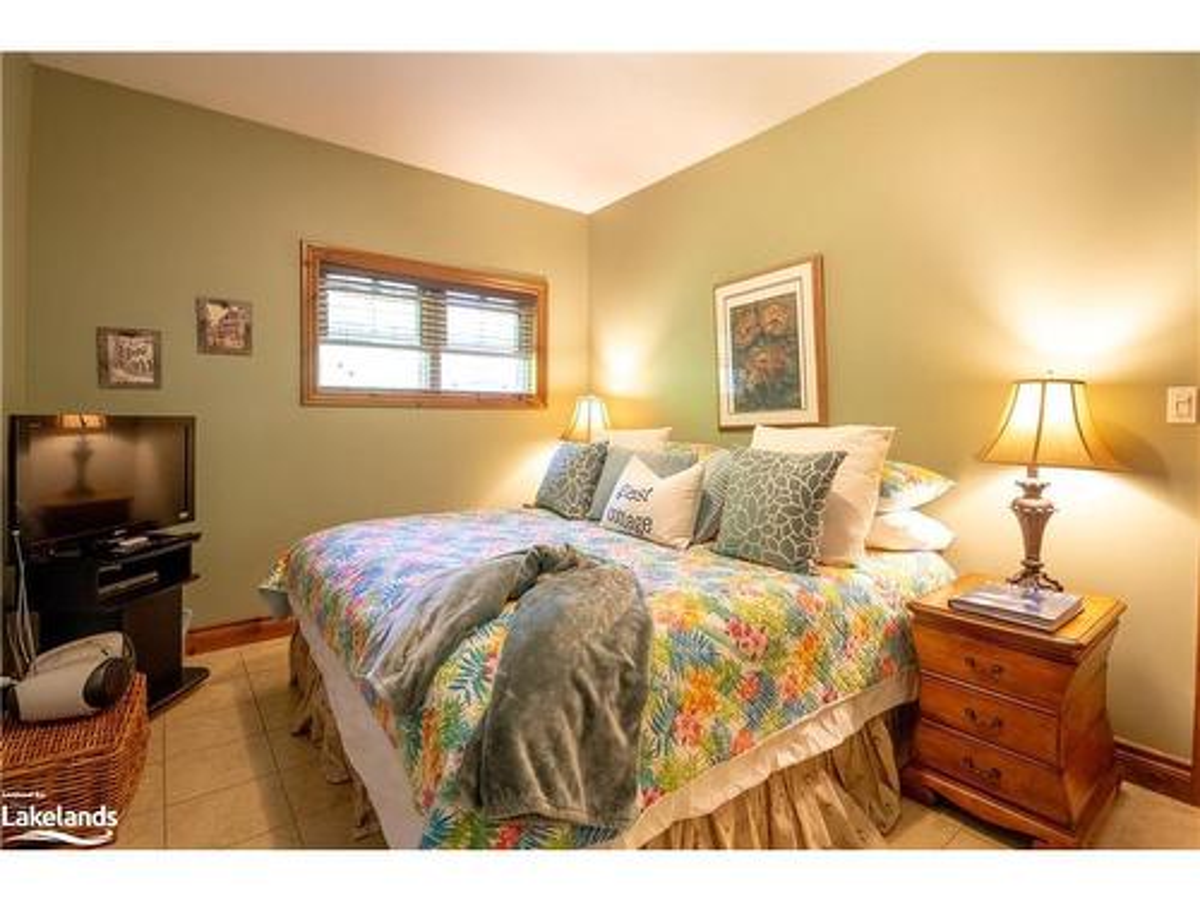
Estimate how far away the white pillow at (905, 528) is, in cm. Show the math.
Edges: (869, 532), (954, 533)
Actual span ≈ 30.6 cm
Span in pixels = √((954 - 869)² + (533 - 532)²) = 85 px
Focal length ≈ 560 px
Distance from the camera = focal length · actual span / span in pixels = 560 · 30.6 / 85 = 201.6 cm
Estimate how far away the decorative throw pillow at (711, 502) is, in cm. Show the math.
Edges: (721, 449), (700, 544)
Actual span ≈ 37.7 cm
Span in pixels = √((721 - 700)² + (544 - 449)²) = 97 px
Distance from the camera = focal length · actual span / span in pixels = 560 · 37.7 / 97 = 217.6 cm
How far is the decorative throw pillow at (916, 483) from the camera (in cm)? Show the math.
Edges: (880, 485), (954, 485)
Actual span ≈ 26.8 cm
Span in pixels = 954 - 880 = 74 px
Distance from the camera = focal length · actual span / span in pixels = 560 · 26.8 / 74 = 202.8 cm
